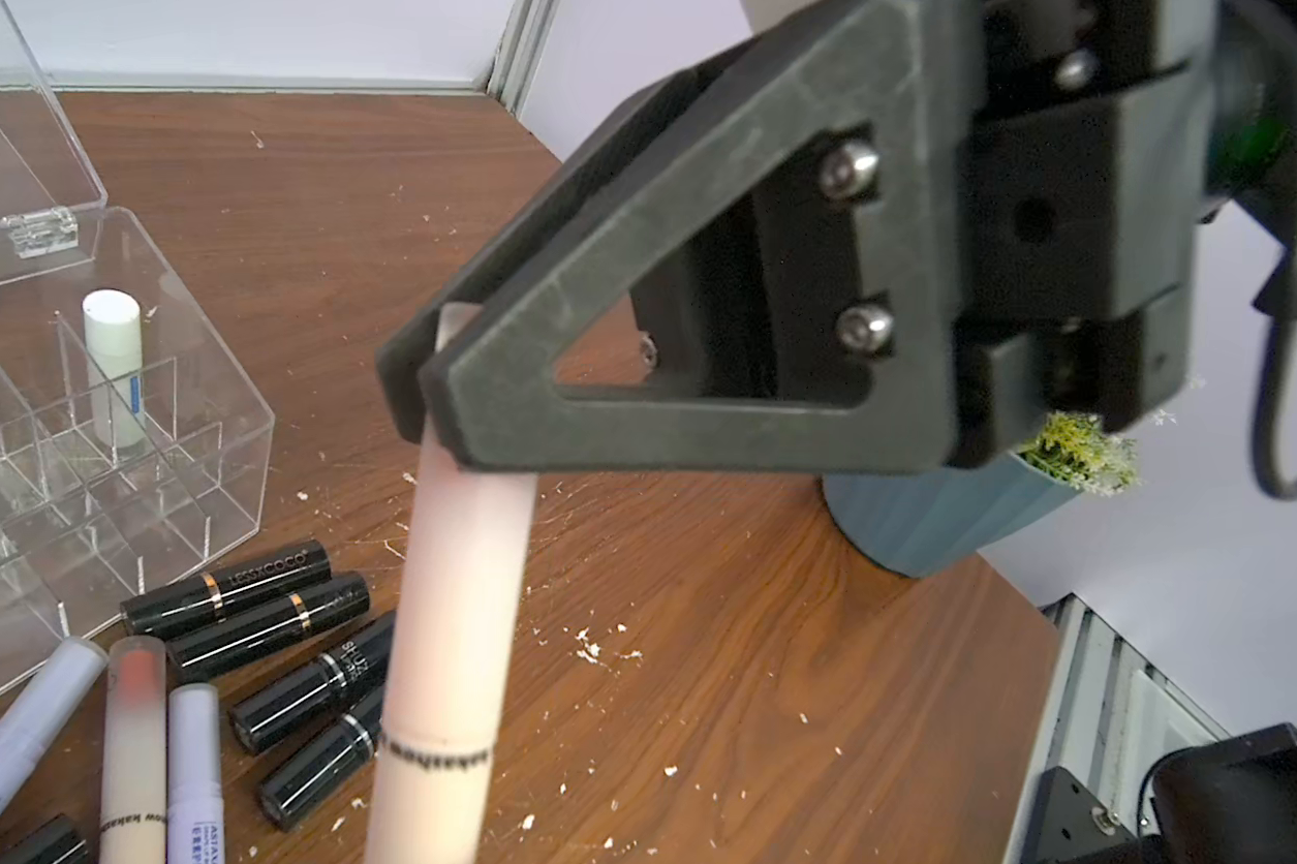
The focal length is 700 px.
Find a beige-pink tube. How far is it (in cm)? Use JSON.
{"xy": [448, 677], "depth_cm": 10.0}
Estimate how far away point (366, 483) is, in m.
0.364
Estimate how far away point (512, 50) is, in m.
0.735
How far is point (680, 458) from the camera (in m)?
0.096
